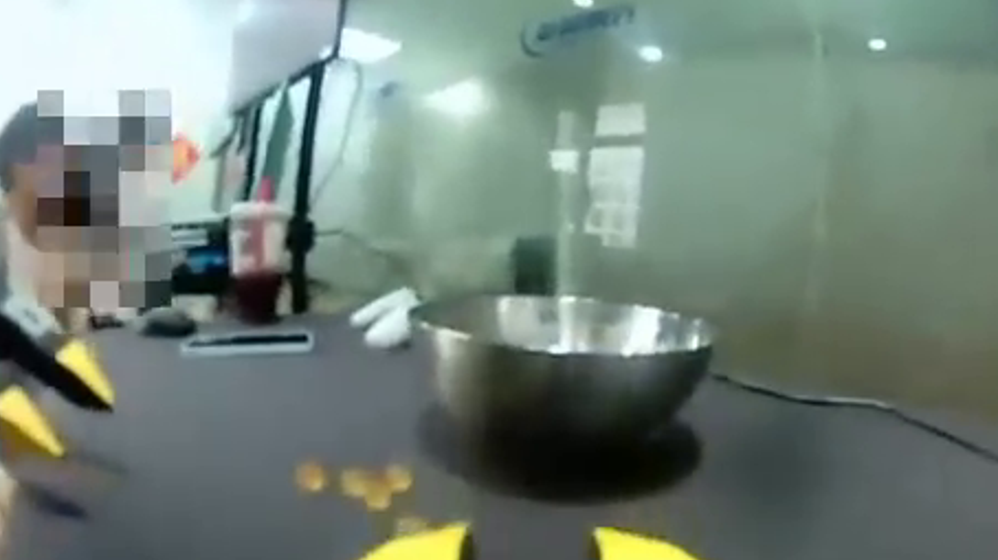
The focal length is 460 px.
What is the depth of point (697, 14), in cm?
52.0
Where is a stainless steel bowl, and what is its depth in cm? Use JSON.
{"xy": [579, 370], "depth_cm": 20.6}
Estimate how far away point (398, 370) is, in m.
0.464
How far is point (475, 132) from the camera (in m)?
0.856
